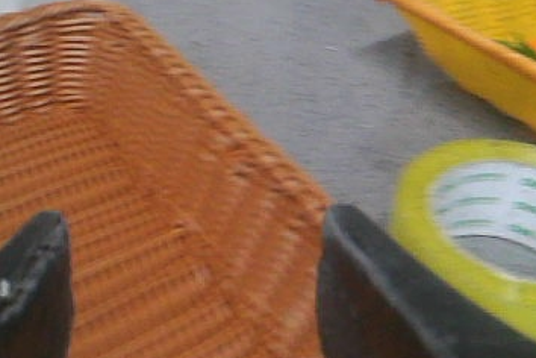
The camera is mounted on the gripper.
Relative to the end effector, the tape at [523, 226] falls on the right.
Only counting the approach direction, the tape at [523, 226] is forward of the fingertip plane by 0.231 m.
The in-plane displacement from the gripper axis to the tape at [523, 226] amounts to 0.170 m to the right and 0.129 m down.
